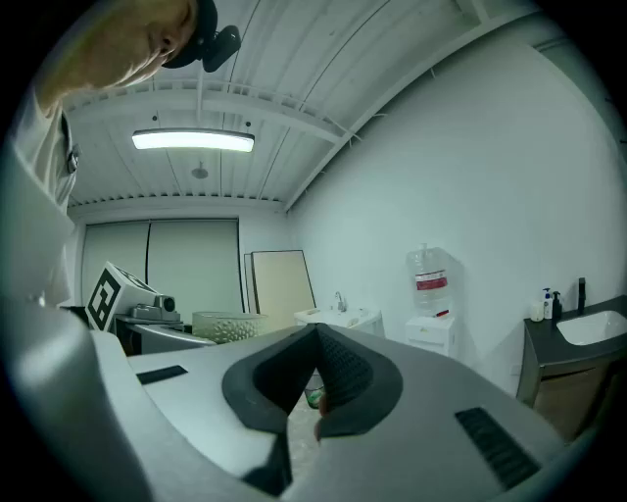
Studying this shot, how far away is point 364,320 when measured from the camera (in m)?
1.256

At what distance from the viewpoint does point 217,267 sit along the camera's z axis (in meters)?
2.459

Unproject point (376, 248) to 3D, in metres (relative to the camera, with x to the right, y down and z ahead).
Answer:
(0.603, -0.012, 1.388)

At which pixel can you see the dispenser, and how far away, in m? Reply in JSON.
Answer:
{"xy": [431, 328], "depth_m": 0.679}

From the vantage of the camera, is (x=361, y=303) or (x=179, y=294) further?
(x=179, y=294)

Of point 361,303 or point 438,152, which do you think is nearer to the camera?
point 438,152

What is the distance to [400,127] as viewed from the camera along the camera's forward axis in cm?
102.3

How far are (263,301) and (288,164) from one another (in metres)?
2.096

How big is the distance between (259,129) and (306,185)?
1136 millimetres

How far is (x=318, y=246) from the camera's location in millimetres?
2266

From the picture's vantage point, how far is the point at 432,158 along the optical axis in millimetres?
855

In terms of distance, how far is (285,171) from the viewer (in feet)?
7.160

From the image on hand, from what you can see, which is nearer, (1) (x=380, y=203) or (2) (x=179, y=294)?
(1) (x=380, y=203)

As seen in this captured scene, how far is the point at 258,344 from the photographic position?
74 millimetres

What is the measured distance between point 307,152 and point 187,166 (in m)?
1.748

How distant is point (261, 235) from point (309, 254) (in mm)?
1040

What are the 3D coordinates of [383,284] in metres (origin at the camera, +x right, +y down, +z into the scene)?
(0.653, 0.334, 1.321)

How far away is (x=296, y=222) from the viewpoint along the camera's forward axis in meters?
2.940
